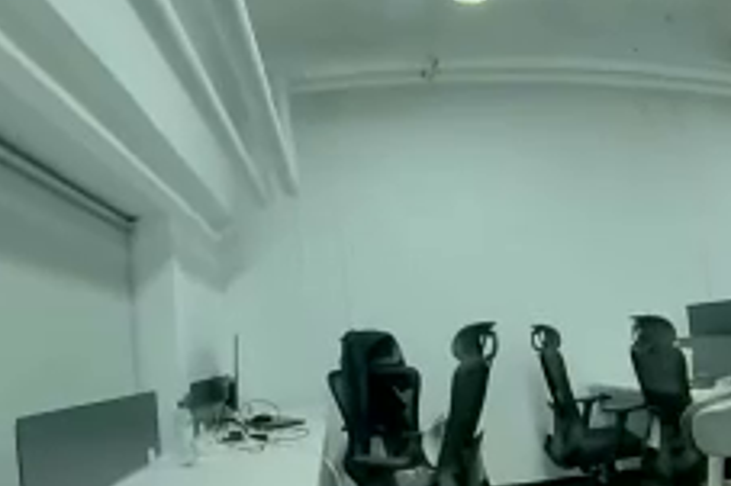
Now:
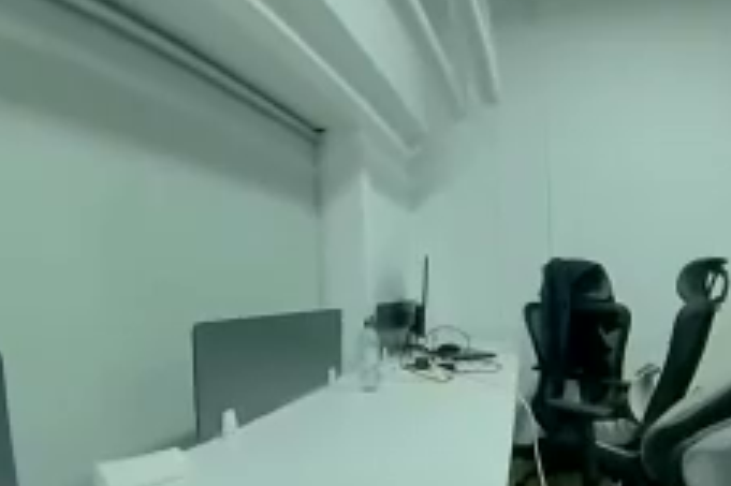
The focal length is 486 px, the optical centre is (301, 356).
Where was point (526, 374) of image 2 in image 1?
[334, 436]
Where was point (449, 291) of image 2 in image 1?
[256, 366]
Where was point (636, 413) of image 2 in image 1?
[430, 460]
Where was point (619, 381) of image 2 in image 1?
[416, 433]
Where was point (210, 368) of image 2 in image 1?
[35, 459]
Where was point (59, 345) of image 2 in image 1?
out of view
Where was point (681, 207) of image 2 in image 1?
[457, 276]
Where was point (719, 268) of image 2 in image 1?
[489, 330]
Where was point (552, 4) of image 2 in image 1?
[346, 103]
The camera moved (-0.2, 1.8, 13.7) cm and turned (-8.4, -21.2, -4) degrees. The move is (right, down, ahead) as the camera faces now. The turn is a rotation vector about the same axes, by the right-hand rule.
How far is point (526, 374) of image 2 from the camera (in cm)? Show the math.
Match in image 1: (334, 436)
Lens distortion: too large to triangulate
Depth ≈ 259.8 cm
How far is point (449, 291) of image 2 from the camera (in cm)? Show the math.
Match in image 1: (256, 366)
Lens distortion: small
Without the rotation = (256, 366) rotated by (8.4, 21.2, 4) degrees = (442, 296)
Shift in x = 442 - 449 = -7 px, too small to triangulate
Depth ≈ 289.9 cm
